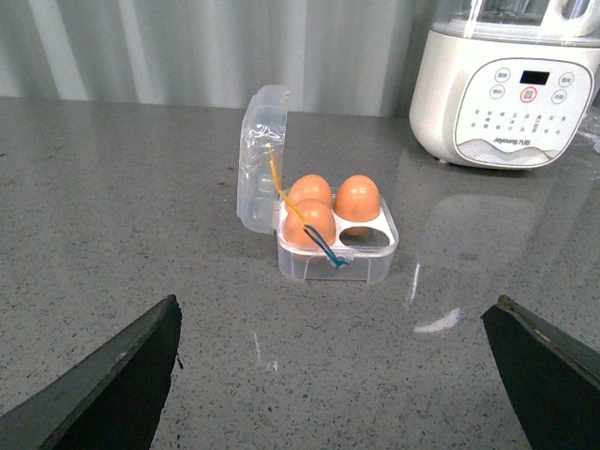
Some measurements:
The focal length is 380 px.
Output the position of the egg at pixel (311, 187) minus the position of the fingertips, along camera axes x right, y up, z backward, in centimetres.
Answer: 0.2, 5.9, -22.3
